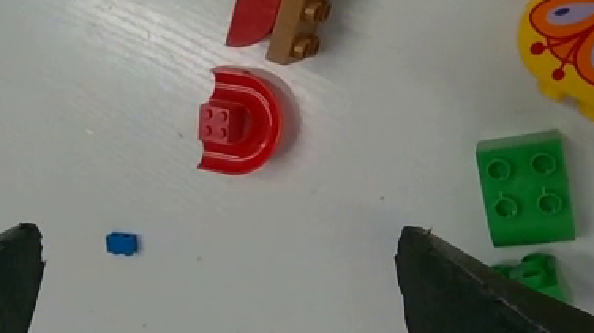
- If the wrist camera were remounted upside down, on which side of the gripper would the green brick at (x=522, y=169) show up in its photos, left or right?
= left
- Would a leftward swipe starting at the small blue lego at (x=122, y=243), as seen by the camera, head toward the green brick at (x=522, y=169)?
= no
